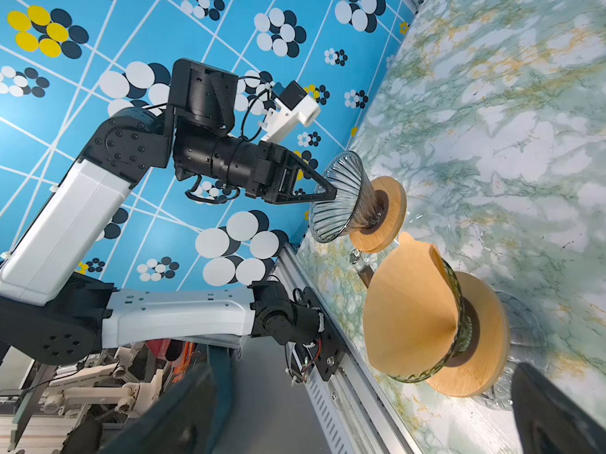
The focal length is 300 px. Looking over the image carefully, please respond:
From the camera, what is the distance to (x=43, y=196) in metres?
0.706

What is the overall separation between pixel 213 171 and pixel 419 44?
0.557m

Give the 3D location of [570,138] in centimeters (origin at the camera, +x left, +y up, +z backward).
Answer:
(-31.9, 9.9, -30.2)

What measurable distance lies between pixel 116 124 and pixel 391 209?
1.049ft

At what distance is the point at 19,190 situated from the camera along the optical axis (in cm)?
69.3

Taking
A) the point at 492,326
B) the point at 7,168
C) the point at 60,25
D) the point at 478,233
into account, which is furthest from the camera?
the point at 7,168

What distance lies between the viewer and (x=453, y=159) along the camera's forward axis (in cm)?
44.9

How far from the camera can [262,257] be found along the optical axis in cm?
89.4

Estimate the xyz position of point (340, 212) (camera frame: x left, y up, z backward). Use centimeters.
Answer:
(-5.4, 1.9, -39.7)

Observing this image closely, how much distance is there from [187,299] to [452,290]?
0.430 m

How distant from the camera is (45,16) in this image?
0.604 metres

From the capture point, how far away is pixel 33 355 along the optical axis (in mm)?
457

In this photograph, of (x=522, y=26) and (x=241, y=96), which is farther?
(x=241, y=96)

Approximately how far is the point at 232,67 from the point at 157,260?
46.5 centimetres

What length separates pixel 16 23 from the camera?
1.970 ft

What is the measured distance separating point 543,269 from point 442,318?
140 mm

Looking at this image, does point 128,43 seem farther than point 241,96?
No

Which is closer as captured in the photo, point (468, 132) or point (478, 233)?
point (478, 233)

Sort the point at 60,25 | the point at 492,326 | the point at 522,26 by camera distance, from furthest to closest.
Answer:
the point at 60,25 > the point at 522,26 > the point at 492,326

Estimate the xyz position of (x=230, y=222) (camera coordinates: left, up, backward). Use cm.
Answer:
(17.5, 1.3, -83.2)

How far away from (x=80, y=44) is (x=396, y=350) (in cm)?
73.9

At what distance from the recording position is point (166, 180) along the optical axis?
2.466 feet

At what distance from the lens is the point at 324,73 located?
766 mm
